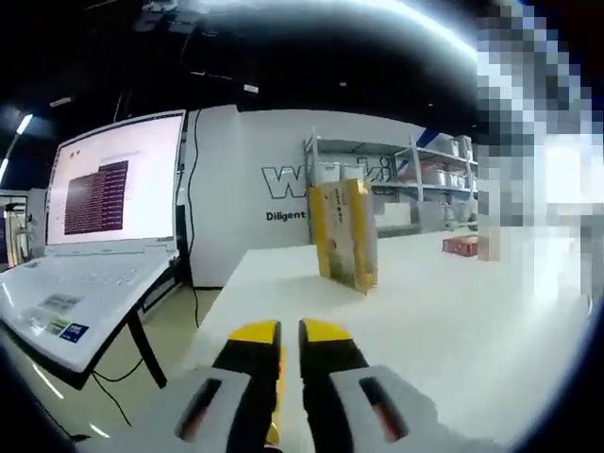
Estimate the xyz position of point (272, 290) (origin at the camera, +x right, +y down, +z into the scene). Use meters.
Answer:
(-0.059, 0.145, 0.457)

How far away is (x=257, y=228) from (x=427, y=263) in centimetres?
238.3

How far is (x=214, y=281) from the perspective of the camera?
263.2cm

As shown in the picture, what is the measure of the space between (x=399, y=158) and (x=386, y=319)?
3.433 metres

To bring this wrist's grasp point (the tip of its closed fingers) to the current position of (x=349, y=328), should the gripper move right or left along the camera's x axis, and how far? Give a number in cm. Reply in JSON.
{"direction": "right", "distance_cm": 8.1}

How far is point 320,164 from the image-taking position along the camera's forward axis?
2235 mm

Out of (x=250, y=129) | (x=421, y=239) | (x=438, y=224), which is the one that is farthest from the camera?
(x=250, y=129)

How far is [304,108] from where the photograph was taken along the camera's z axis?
273.4cm

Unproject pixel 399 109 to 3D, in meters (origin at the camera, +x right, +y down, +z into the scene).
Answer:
(1.780, -2.081, 2.678)

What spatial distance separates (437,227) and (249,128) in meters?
2.848

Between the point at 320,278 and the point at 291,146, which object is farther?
the point at 291,146

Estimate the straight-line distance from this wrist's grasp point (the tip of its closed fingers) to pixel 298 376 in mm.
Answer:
122

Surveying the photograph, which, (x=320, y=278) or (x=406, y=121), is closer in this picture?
(x=320, y=278)

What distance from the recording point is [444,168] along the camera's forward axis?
308.6cm

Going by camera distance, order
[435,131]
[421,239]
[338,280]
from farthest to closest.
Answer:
[435,131]
[421,239]
[338,280]

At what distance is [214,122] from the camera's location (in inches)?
94.68

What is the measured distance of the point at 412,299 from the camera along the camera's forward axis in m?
0.325

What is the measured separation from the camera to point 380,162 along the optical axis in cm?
297.0

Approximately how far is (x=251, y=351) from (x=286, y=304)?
1.041 feet

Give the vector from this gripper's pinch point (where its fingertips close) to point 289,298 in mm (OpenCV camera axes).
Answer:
(-14, 96, 278)

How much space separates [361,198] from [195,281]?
281.7 centimetres

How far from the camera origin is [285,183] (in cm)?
274.8

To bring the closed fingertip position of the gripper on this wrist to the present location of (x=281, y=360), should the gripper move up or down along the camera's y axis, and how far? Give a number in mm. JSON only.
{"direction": "down", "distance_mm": 109}

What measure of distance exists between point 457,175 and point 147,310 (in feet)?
16.178

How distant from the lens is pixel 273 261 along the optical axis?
75.3cm

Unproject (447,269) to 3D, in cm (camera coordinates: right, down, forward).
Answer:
(43.5, 11.7, 44.8)

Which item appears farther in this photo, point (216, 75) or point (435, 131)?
point (435, 131)
